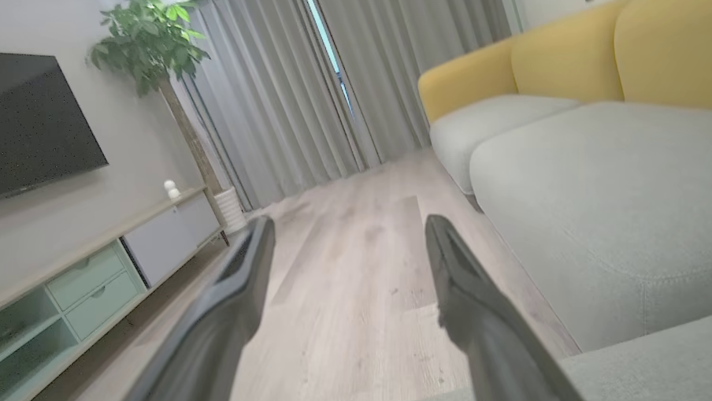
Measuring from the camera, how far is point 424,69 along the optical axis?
3.55 meters

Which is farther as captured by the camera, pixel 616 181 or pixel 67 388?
pixel 67 388

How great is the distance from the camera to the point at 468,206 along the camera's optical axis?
195.3 centimetres

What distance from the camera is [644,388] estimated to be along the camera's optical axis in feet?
1.12

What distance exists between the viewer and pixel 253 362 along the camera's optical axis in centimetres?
134.3

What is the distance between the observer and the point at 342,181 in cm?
368.3

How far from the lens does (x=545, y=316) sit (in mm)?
1043

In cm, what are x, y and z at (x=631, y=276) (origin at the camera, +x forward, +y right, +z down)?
(55.0, 39.5, 11.0)

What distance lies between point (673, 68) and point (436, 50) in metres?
2.55

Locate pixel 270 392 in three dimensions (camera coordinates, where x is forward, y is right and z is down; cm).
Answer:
(116.0, -25.9, 58.4)

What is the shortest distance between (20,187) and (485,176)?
217.4cm

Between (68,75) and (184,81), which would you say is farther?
(184,81)

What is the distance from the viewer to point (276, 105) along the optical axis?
12.343 feet

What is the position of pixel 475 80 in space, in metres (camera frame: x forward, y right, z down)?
(2.653, 0.822, -0.826)

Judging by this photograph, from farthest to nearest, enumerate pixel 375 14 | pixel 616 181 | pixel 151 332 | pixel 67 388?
pixel 375 14 > pixel 151 332 > pixel 67 388 > pixel 616 181

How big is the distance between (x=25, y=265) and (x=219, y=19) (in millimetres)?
2708

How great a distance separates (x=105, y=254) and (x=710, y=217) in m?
2.21

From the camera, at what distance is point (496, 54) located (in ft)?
8.46

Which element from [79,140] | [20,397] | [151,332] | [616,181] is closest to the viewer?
[616,181]

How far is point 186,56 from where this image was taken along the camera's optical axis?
114.03 inches

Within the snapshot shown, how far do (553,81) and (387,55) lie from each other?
1.86m

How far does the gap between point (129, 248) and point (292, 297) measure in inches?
38.49

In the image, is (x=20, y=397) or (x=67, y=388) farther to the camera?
(x=67, y=388)
